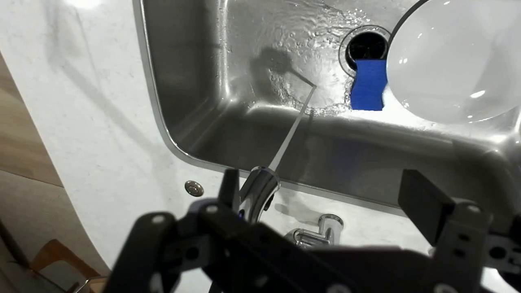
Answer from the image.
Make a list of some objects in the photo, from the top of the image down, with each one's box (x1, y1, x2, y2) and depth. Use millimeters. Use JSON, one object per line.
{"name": "stainless steel sink", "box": [135, 0, 521, 215], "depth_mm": 779}
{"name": "white plate", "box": [387, 0, 521, 123], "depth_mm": 583}
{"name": "blue sponge", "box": [350, 59, 387, 111], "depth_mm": 662}
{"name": "chrome faucet", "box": [232, 166, 280, 223], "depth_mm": 386}
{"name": "round metal button", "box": [185, 180, 204, 197], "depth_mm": 680}
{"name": "chrome faucet", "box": [285, 214, 344, 248], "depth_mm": 583}
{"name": "brown chair", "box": [29, 239, 100, 293], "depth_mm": 3541}

